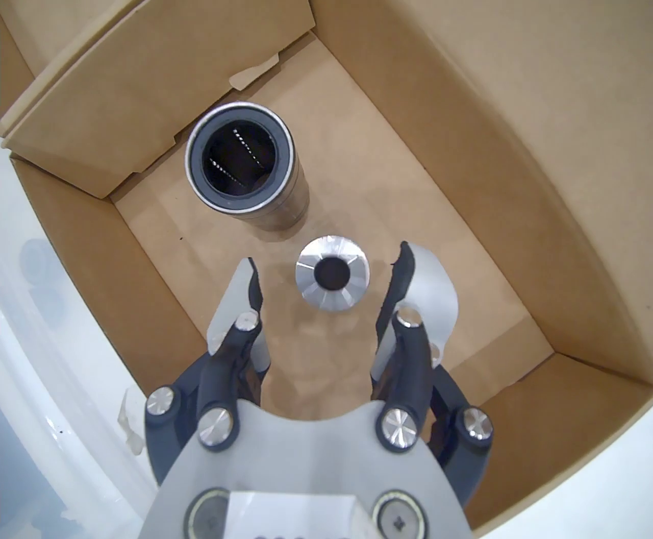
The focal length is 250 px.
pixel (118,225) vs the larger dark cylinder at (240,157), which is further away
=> pixel (118,225)
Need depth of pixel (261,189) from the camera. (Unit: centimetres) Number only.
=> 10.6
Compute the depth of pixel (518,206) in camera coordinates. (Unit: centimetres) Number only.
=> 11.7
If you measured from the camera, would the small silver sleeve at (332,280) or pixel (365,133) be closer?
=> small silver sleeve at (332,280)
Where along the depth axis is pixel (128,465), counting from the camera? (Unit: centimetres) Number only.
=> 19.4
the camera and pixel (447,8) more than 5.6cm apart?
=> yes
